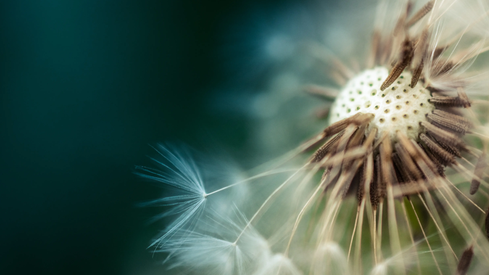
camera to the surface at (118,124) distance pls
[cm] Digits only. 6.1
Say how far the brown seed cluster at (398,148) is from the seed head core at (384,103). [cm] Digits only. 0.4
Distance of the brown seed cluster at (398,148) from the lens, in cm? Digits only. 4.7
